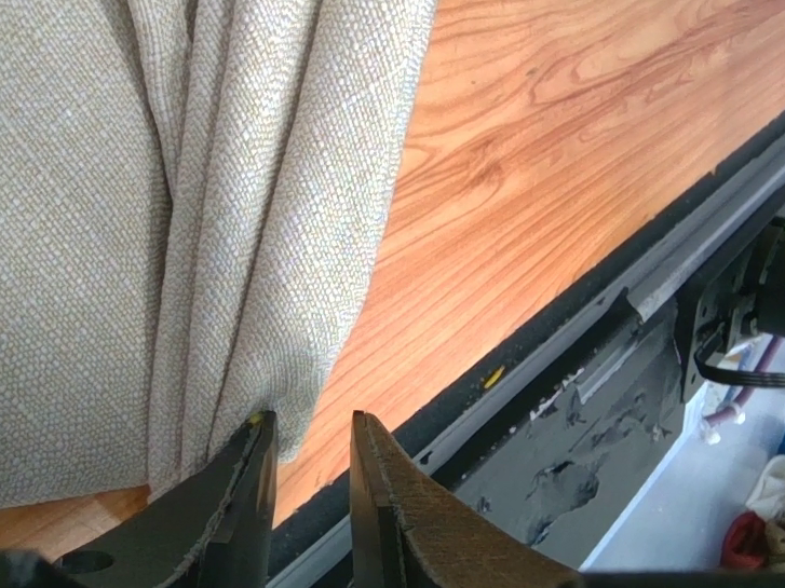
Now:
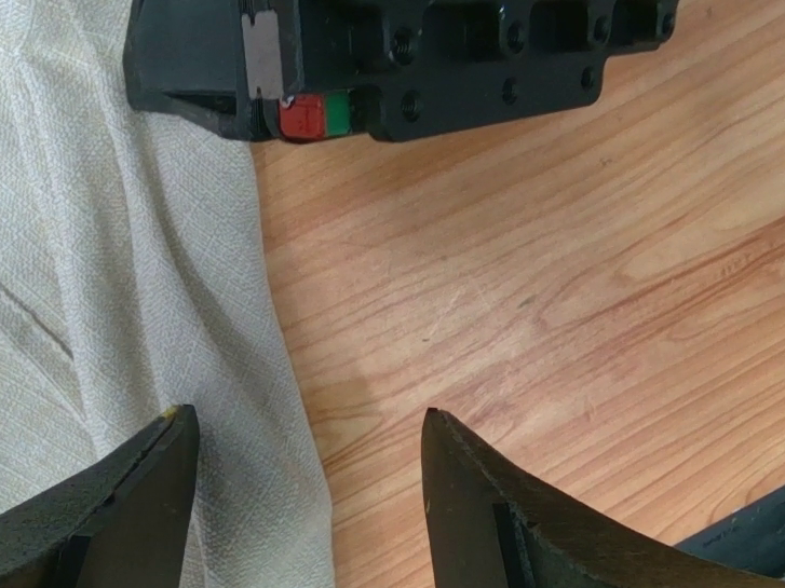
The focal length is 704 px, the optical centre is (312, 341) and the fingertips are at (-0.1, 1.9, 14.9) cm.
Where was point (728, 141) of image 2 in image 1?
out of view
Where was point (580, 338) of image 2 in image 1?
[545, 119]
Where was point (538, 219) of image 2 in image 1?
out of view
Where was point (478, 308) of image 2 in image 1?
[507, 64]
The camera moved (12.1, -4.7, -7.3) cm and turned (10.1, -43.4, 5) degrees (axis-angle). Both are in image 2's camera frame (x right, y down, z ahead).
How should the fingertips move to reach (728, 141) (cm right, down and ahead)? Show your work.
In image 1: out of view, so can't triangulate
Depth ≈ 18.4 cm
Right of the camera = (x − centre x) × depth ÷ focal length = (728 − 312) × 18.4 ÷ 704 = 10.9 cm
Down from the camera = (y − centre y) × depth ÷ focal length = (141 − 341) × 18.4 ÷ 704 = -5.2 cm
From the fingertips = (right, down, depth) − fingertips = (10.9, -5.2, 18.4) − (-0.1, 1.9, 14.9) = (11.0, -7.1, 3.5) cm
Between the fingers? no
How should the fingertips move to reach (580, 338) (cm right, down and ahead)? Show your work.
In image 1: (545, 119)
Lens distortion: small
Corrected for the turn = (545, 119) rotated by (-10.1, 43.4, -5) degrees = (1497, 47)
Disparity in x = 1497 − 580 = 917 px
Pixels from centre = 1497 − 312 = 1185 px
Depth = (focal length × move right − pixels from centre × move ahead) ÷ disparity = (704 × 12.1 − 1185 × (-7.3)) ÷ 917 = (8518.4 − (-8650.5)) ÷ 917 = 17168.9 ÷ 917 = 18.7 cm
Right of the camera = (x − centre x) × depth ÷ focal length = (580 − 312) × 18.7 ÷ 704 = 7.1 cm
Down from the camera = (y − centre y) × depth ÷ focal length = (338 − 341) × 18.7 ÷ 704 = -0.1 cm
From the fingertips = (right, down, depth) − fingertips = (7.1, -0.1, 18.7) − (-0.1, 1.9, 14.9) = (7.2, -2.0, 3.8) cm
Between the fingers? no
